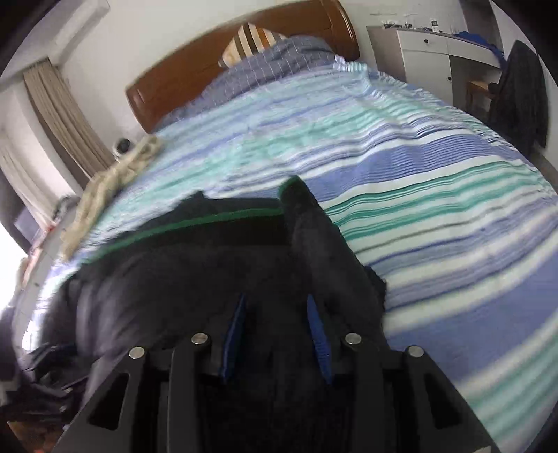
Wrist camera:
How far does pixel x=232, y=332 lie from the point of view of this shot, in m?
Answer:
0.082 m
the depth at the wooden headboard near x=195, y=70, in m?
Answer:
1.066 m
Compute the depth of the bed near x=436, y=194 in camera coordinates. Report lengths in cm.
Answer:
14.3 cm
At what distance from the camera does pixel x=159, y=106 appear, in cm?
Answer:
124.2 cm
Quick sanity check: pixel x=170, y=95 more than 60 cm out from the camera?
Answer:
Yes
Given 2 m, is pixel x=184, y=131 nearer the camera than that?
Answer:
Yes
